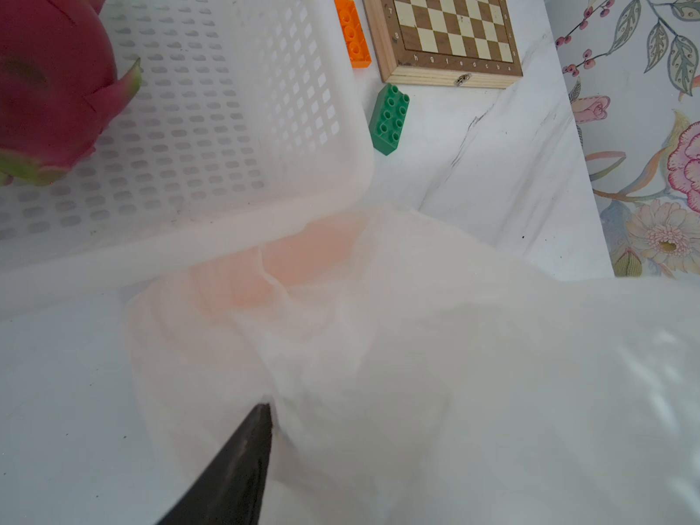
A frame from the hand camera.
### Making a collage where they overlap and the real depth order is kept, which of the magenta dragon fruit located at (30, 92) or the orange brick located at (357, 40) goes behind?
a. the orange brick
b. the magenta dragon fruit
a. the orange brick

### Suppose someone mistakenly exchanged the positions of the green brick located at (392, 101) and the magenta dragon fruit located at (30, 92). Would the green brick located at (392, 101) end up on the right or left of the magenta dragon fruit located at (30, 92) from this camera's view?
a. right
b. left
b. left

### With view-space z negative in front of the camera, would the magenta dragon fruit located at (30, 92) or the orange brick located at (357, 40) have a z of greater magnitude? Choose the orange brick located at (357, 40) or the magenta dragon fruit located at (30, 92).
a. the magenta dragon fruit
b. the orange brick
b. the orange brick

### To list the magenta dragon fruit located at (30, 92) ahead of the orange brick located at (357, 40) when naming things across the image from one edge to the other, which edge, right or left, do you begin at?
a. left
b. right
a. left

